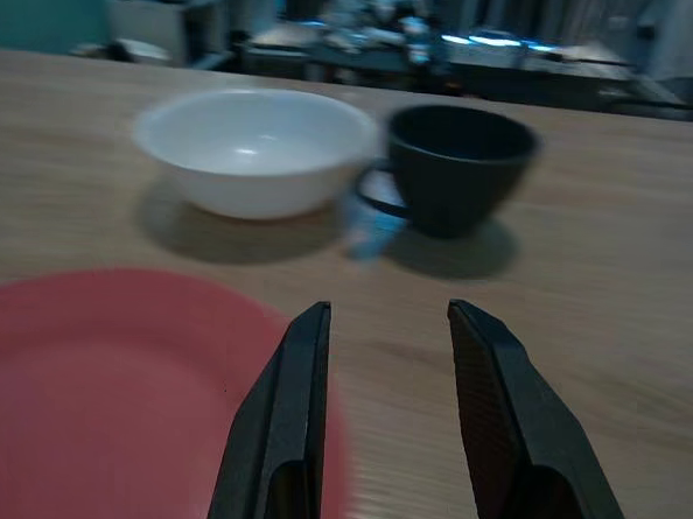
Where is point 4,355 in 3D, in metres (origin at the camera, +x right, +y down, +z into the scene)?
(-0.153, 0.043, 0.208)

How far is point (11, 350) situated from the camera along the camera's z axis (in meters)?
0.210

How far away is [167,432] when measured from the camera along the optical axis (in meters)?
0.193

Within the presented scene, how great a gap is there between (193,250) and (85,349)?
99 millimetres

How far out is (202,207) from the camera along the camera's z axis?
309 millimetres

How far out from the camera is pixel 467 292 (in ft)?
0.921

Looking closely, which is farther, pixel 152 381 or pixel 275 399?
pixel 152 381

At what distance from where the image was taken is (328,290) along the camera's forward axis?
0.890 feet

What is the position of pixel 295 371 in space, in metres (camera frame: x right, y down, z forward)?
(-0.008, 0.018, 0.077)

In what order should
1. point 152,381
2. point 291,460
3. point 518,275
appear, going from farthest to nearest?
1. point 518,275
2. point 152,381
3. point 291,460

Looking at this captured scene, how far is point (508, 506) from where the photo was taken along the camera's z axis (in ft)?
0.240

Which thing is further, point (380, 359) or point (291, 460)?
point (380, 359)

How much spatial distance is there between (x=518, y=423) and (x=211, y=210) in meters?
0.271

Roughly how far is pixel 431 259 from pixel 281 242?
9.6 centimetres

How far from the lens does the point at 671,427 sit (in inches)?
8.66

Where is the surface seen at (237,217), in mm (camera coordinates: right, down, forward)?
(-72, -27, 310)

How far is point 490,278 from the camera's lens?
0.955 ft

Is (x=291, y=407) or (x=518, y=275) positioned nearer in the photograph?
(x=291, y=407)

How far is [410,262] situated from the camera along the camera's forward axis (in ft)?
0.977

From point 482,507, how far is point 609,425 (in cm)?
17.2

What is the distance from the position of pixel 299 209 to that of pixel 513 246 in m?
0.147

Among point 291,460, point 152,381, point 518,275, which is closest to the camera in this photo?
point 291,460

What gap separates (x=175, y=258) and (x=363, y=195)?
0.126m
